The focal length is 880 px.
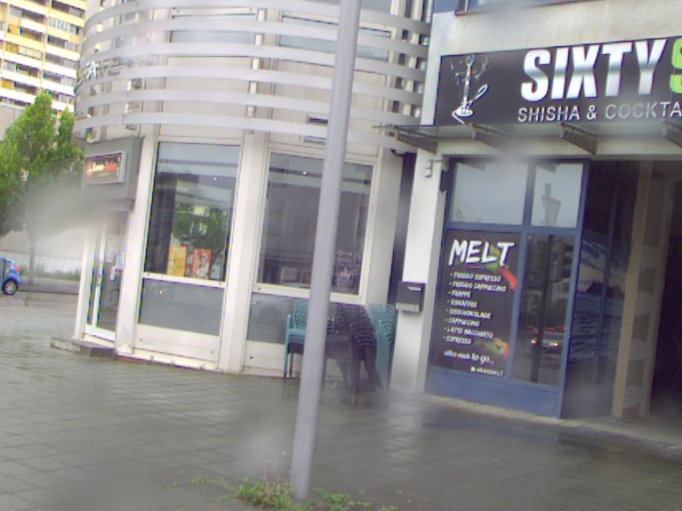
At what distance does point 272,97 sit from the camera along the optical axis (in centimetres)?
1222

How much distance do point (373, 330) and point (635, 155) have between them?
159 inches

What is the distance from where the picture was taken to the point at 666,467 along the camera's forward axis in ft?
26.9

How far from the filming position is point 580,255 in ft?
35.2

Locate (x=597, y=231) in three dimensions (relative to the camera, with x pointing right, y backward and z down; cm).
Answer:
(315, -1105, -27)

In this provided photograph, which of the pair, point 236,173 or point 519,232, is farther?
point 236,173

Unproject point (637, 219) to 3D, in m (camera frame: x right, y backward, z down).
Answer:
(3.98, -12.08, -0.46)

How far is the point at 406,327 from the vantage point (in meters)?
11.8

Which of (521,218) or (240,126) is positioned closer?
(521,218)

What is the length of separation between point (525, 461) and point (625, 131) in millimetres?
4392

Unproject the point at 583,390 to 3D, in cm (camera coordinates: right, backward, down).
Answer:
(303, -1113, 164)

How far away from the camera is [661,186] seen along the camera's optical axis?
40.6 ft

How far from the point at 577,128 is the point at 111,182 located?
7151 millimetres

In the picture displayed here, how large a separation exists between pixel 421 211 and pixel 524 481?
5.51m

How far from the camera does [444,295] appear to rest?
38.7 feet

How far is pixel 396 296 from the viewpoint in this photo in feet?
42.4

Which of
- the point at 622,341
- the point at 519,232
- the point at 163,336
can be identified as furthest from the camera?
the point at 163,336

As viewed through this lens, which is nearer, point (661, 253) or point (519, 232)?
point (519, 232)

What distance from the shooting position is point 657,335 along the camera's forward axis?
1275cm

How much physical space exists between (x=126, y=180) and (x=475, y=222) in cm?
522

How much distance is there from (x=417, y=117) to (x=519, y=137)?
71.1 inches

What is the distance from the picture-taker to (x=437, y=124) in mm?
11605

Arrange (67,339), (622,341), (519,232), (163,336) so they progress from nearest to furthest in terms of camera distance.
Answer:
(519,232), (622,341), (163,336), (67,339)
